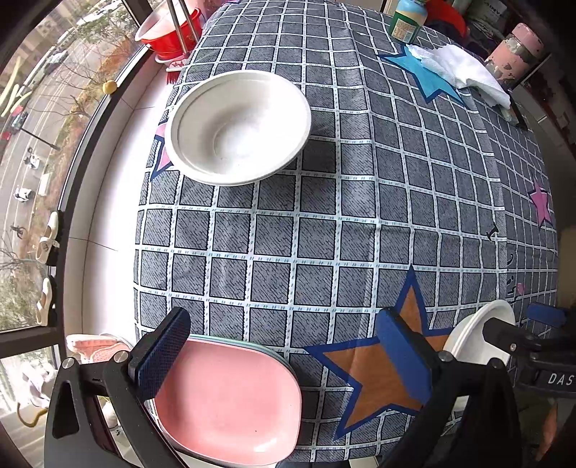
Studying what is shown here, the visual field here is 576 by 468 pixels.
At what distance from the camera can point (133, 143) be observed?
812 mm

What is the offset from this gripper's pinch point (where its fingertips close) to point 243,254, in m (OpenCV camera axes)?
(-0.045, -0.023, 0.100)

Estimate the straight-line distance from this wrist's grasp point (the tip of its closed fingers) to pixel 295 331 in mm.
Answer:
110

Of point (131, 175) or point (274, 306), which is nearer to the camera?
point (274, 306)

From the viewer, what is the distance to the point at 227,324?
22.5 cm

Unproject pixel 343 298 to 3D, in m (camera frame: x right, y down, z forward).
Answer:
(0.062, 0.059, 0.227)

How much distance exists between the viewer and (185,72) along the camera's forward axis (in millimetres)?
249

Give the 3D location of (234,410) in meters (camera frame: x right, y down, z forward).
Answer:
(-0.062, 0.198, 0.202)

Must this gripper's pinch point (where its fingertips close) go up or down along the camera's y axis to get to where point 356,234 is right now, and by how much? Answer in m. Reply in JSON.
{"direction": "up", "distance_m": 0.044}

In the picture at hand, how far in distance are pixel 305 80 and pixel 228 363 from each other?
371 millimetres

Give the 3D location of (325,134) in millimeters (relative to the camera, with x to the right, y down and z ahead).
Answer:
(48, -132, 242)

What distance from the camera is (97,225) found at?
76.1 centimetres

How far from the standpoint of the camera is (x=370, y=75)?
0.252 meters

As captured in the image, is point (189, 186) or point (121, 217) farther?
point (121, 217)

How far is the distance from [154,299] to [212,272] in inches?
3.29

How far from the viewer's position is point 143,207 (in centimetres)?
23.2

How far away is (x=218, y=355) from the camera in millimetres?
204

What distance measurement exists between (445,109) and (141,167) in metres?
1.081

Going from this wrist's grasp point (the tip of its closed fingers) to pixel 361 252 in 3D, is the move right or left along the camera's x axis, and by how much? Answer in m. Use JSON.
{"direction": "right", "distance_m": 0.083}

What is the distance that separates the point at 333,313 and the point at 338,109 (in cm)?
25.1

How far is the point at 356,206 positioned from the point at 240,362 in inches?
8.28

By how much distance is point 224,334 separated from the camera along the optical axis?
0.223m

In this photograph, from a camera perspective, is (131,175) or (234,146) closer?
(234,146)

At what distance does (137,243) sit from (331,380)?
286 mm

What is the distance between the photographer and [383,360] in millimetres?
220
